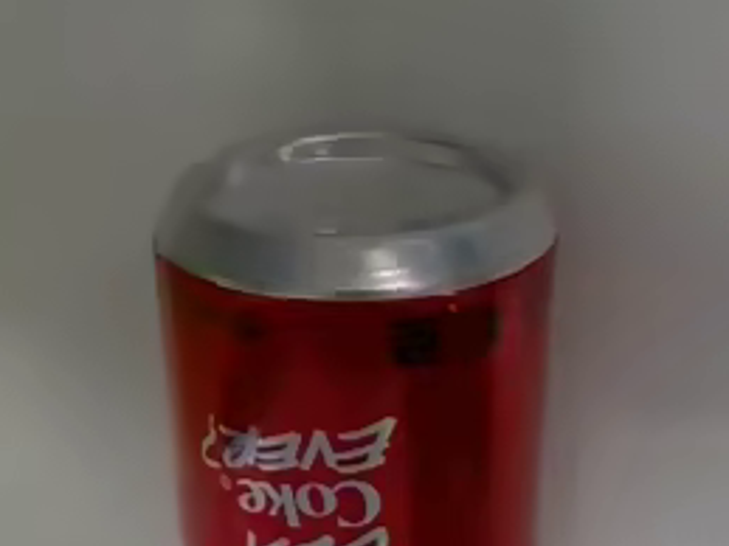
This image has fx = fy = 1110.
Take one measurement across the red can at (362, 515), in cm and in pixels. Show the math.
True size ≈ 4.9 cm
Endpoints: (181, 515), (536, 515)
Apparent size = 536 - 181 = 355 px
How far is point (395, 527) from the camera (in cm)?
13.7
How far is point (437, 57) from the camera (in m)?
0.163
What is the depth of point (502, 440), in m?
0.140
